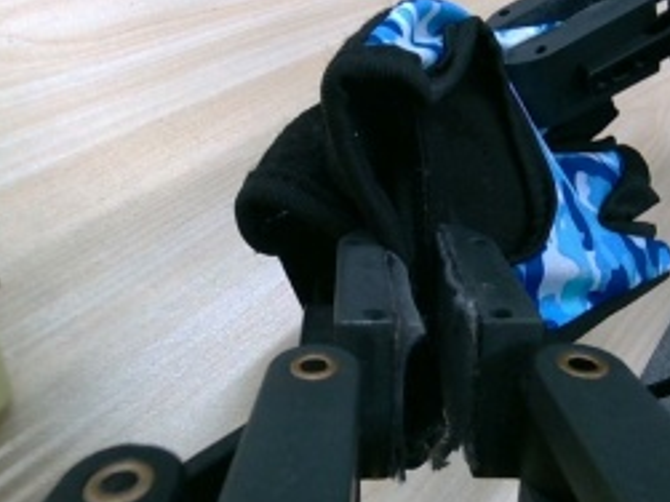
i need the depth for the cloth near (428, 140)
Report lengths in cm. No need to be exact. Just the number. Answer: 10
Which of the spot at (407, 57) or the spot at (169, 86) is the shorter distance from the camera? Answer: spot at (407, 57)
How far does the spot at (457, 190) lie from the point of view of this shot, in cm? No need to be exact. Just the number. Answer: 11
